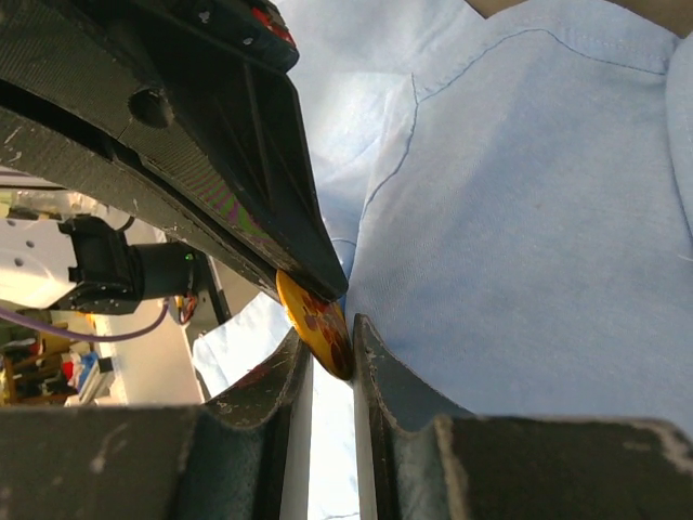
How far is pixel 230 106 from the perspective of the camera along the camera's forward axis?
13.4cm

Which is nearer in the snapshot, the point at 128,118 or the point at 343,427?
the point at 128,118

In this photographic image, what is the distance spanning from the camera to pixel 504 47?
0.655 feet

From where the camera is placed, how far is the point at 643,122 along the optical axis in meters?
0.160

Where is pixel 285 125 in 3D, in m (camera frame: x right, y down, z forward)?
(-0.022, -0.050, 0.153)

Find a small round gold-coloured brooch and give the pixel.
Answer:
(314, 323)

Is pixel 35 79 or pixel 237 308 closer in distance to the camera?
pixel 35 79

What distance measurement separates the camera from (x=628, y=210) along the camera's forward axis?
0.168 m

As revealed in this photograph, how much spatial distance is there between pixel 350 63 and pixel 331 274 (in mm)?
190

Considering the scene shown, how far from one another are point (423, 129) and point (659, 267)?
0.128m

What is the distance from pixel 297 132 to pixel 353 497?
29.2 centimetres

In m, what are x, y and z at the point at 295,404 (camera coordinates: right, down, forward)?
(-0.009, 0.025, 0.076)

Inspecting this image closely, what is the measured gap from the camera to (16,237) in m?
0.340

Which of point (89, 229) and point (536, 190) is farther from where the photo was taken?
point (89, 229)

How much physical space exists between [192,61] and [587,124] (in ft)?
0.510

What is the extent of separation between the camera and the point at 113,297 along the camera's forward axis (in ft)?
1.354

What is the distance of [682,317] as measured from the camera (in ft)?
0.522

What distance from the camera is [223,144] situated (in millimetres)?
126
